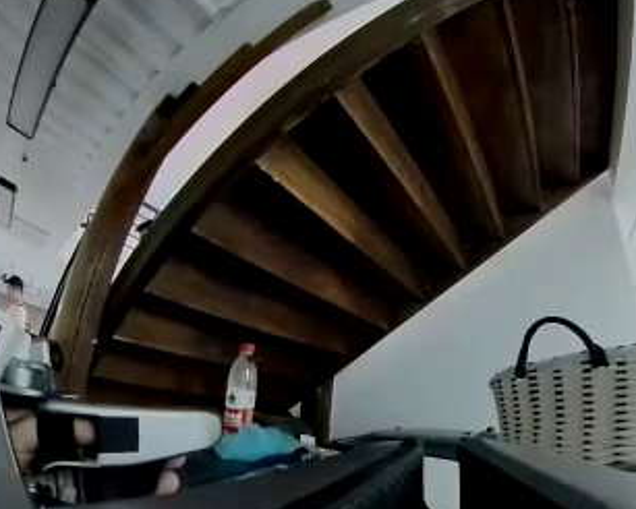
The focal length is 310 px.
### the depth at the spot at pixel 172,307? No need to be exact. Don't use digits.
one hundred thirty-nine centimetres

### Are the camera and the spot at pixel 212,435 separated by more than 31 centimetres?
nope

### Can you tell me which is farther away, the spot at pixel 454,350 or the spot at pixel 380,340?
the spot at pixel 380,340

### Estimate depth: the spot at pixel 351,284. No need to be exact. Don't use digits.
one hundred fifty-eight centimetres

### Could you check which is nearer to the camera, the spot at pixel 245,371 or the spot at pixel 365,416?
the spot at pixel 245,371

